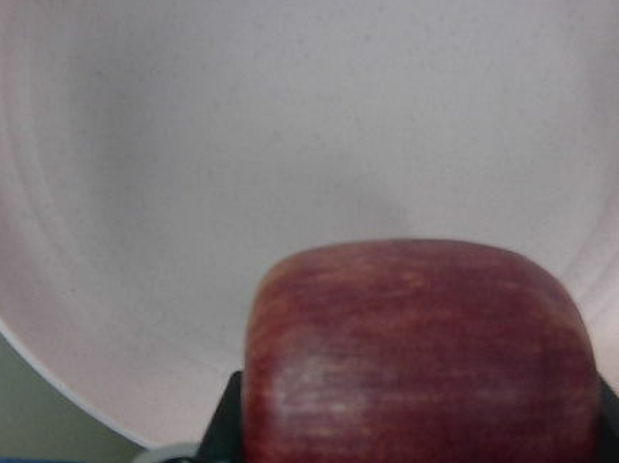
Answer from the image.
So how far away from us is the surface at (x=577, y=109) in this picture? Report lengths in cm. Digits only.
16.6
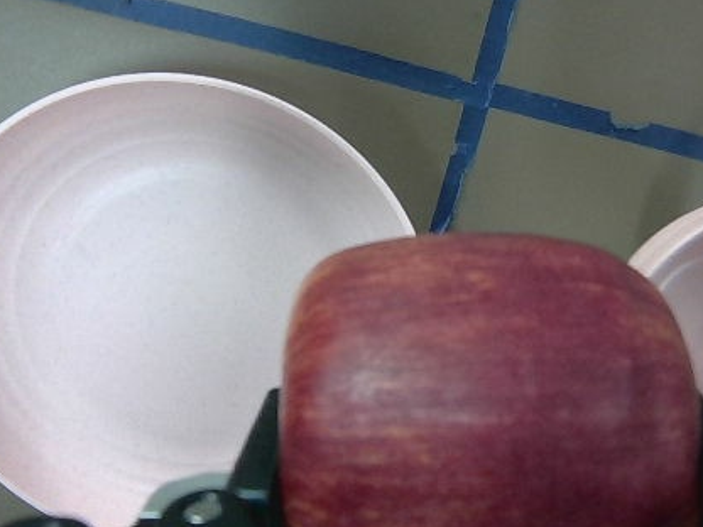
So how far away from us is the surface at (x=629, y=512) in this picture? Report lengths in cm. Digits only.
11.6
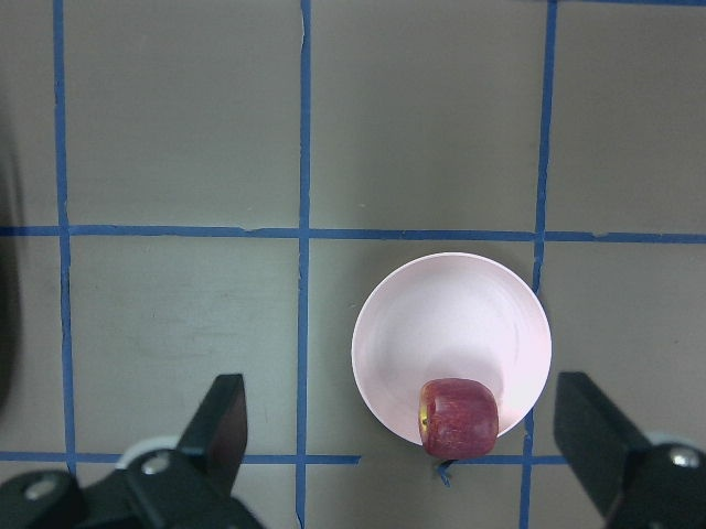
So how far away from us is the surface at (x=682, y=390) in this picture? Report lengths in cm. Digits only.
54.5
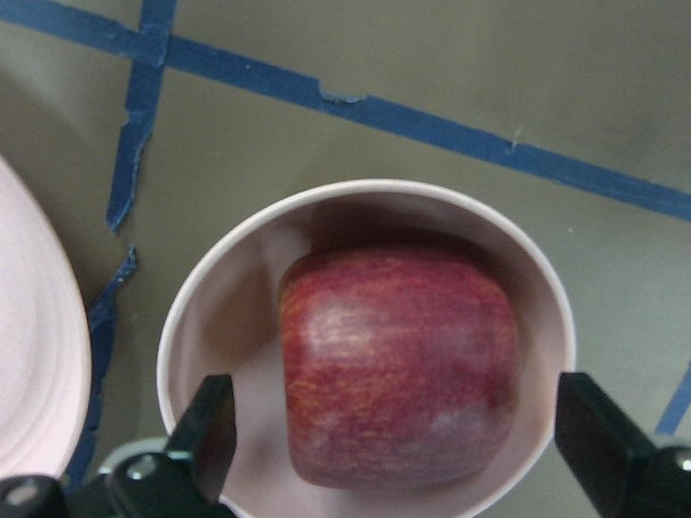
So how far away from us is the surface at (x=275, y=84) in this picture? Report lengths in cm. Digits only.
17.7
